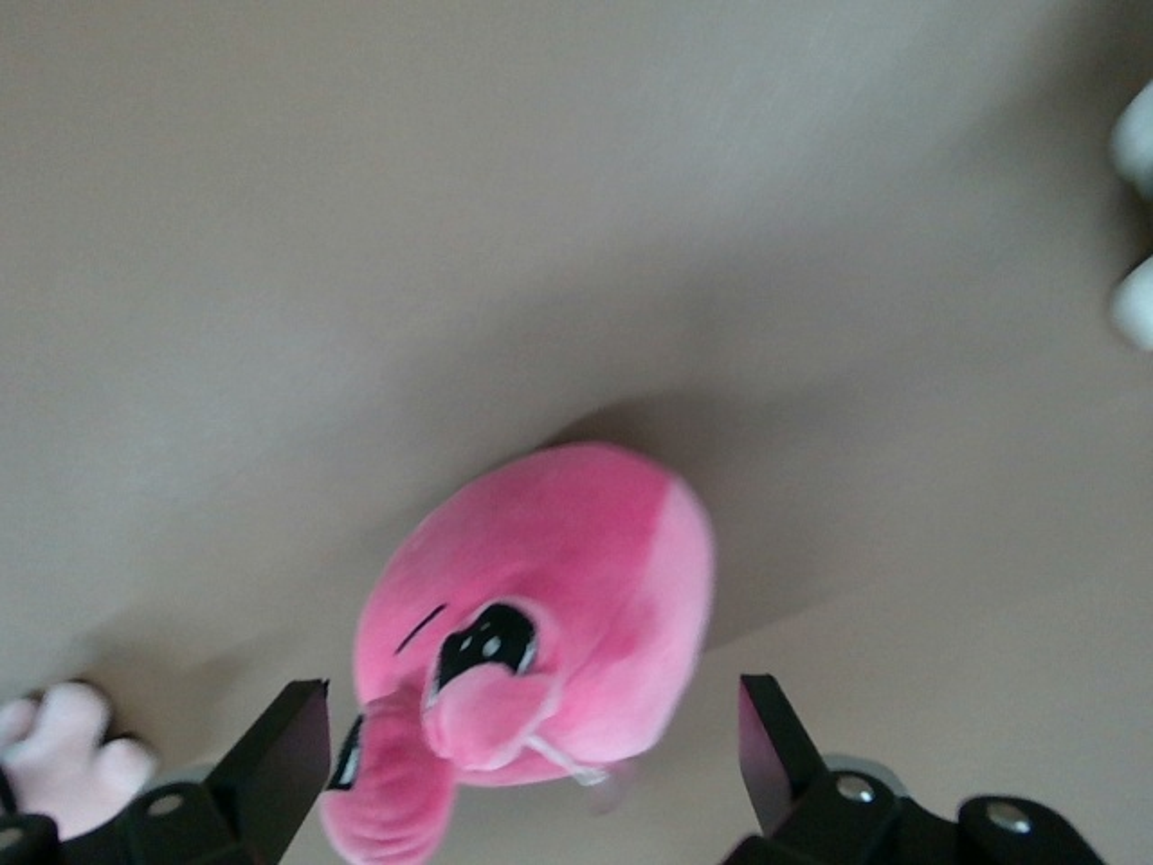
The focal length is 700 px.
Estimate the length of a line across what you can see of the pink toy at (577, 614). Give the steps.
Real span: about 16.4 cm
Endpoints: (362, 708), (712, 556)
Apparent span = sqrt((712 - 362)^2 + (708 - 556)^2) = 382 px
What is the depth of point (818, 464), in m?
0.363
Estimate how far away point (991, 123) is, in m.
0.301
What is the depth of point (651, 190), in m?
0.333
